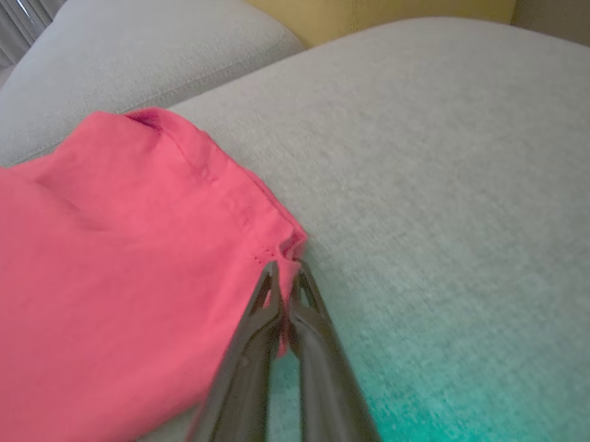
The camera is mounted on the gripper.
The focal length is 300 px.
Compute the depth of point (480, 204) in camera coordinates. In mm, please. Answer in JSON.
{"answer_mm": 124}

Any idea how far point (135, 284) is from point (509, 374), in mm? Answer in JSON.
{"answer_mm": 127}

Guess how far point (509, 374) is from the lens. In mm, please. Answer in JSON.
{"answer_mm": 83}

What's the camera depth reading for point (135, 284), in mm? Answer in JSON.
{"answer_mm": 113}

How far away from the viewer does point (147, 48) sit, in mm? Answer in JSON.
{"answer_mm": 436}

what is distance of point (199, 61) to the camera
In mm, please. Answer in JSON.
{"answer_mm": 407}

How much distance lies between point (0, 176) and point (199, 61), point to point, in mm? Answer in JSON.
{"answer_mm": 308}

